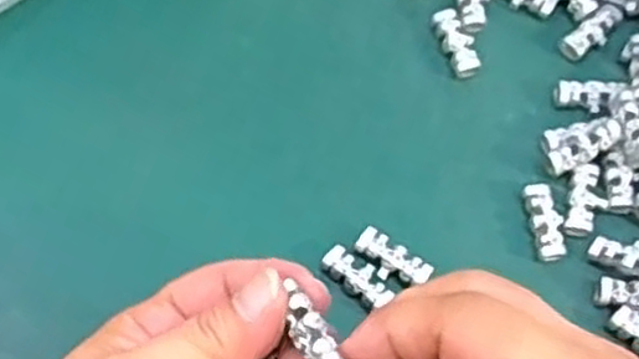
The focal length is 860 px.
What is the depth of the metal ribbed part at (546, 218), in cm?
33.5
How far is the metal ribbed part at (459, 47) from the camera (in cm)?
36.2
